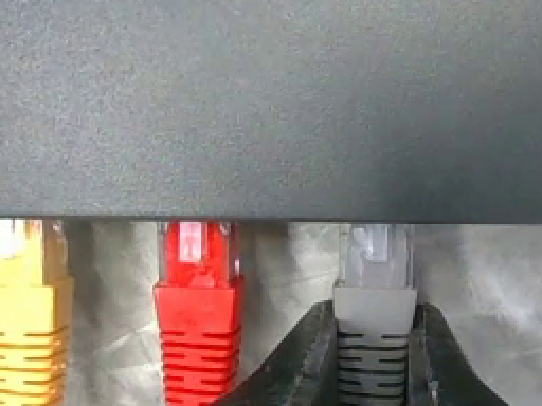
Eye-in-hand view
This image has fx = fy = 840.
<question>what depth is point column 428, row 157 at
Measure in millimetres. No need to be exact. Return JSON.</question>
<answer>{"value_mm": 119}</answer>
<question>From the viewpoint of this shot, is point column 365, row 309 under 60 millimeters away? Return JSON.</question>
<answer>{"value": false}</answer>
<question>Is the red plug located at column 200, row 309 in excess of 300 millimeters from the lens? Return JSON.</question>
<answer>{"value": false}</answer>
